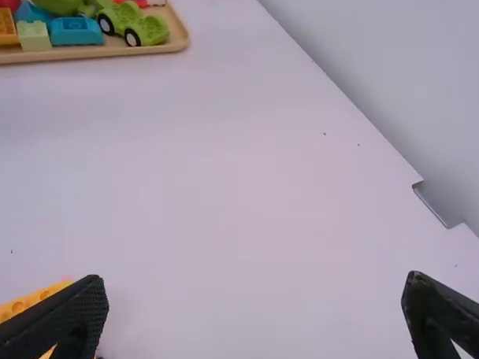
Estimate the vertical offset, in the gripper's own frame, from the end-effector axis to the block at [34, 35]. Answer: Shift 6.6 cm up.
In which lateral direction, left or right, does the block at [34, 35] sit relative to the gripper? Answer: Left for the block at [34, 35].
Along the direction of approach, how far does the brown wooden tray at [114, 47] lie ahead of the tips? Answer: Something like 37.7 cm.
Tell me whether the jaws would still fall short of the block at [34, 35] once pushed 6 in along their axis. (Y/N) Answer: Y
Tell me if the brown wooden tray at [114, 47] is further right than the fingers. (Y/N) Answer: N
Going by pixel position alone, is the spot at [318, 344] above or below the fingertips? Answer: The spot at [318, 344] appears below the fingertips in the image.
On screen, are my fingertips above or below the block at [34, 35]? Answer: The fingertips appear below the block at [34, 35] in the picture.
